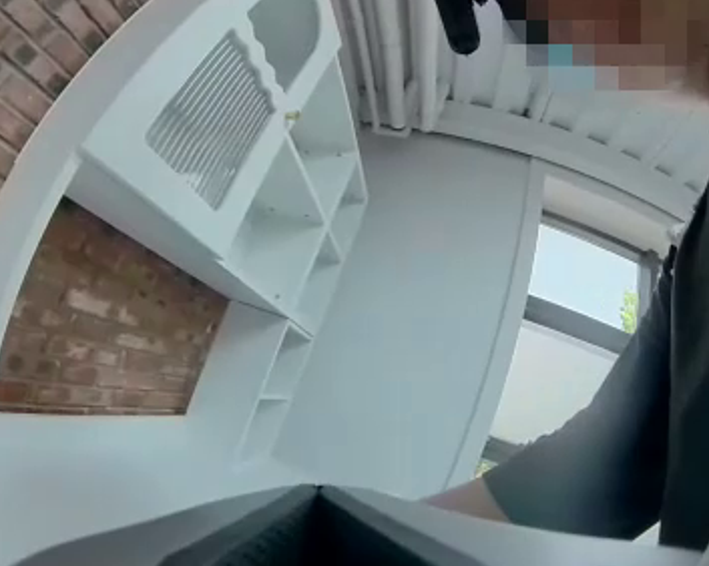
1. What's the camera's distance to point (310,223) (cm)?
The camera is 97.9 centimeters from point (310,223).
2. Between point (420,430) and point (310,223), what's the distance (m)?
Roughly 1.028 meters in a straight line.
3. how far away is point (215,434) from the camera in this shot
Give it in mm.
Roughly 776 millimeters.
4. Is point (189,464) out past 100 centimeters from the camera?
No.
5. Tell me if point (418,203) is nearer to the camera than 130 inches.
Yes.
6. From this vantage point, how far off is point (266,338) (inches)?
I'd say 34.3 inches.
